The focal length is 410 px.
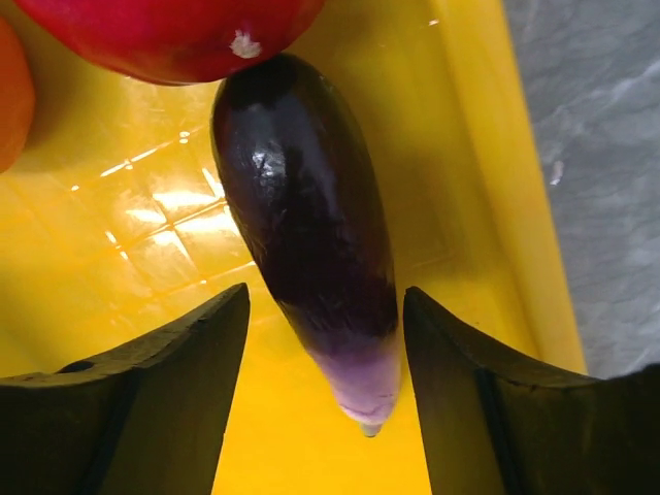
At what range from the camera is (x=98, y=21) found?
7.4cm

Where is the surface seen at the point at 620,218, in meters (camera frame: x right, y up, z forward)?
(0.108, 0.010, 0.153)

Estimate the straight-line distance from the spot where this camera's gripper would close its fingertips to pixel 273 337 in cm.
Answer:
5.1

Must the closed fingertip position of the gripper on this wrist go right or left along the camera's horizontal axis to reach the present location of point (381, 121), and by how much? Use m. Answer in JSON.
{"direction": "right", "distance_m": 0.020}

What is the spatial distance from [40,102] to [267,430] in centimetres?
18.1

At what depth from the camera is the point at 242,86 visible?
92mm

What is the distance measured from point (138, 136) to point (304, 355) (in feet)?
0.38

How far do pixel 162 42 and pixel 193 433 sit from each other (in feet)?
0.28

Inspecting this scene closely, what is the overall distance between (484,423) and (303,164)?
64 mm

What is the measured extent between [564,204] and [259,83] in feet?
0.40

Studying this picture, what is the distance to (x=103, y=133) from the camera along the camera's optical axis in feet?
0.49

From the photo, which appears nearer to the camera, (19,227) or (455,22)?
(455,22)

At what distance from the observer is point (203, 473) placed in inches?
4.10

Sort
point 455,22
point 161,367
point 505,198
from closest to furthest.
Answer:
point 161,367
point 455,22
point 505,198

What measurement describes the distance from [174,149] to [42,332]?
4.81 inches

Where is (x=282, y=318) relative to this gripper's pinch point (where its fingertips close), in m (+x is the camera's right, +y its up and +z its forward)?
(-0.020, -0.014, 0.032)

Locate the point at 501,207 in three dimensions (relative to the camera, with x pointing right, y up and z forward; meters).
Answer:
(0.061, 0.014, 0.152)

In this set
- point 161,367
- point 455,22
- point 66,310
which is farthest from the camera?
point 66,310

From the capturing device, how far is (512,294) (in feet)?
0.56

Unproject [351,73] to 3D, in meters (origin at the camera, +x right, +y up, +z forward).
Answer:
(0.004, 0.056, 0.133)

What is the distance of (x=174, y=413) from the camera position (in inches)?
3.41

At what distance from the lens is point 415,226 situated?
0.517 ft

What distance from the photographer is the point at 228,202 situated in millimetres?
108

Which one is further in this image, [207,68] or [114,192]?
[114,192]

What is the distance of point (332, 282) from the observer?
0.365 feet

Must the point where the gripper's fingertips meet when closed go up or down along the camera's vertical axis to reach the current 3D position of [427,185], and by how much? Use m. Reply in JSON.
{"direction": "up", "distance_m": 0.041}

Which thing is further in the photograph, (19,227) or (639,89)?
(19,227)
